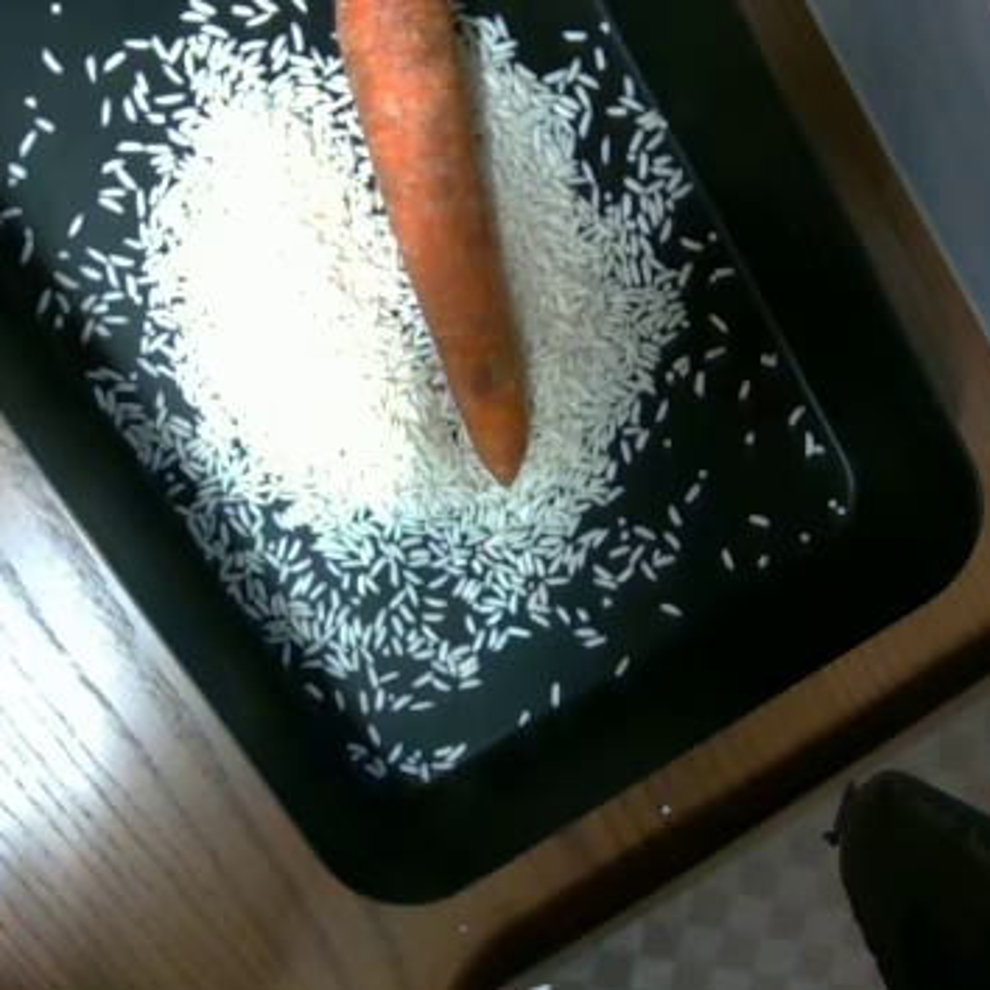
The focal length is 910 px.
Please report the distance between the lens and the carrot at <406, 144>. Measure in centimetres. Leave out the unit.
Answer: 21.1
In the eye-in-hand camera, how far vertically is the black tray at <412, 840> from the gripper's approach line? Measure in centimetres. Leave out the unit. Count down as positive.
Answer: 12.1
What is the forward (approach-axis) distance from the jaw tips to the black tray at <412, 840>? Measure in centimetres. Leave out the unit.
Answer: 11.3
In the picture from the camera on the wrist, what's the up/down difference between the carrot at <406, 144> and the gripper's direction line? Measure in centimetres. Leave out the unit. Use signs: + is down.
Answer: -5.5
